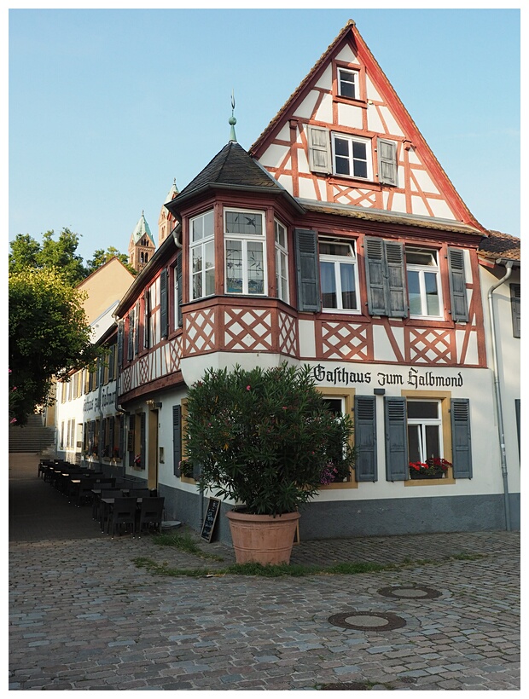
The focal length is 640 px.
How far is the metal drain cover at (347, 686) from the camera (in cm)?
474.2
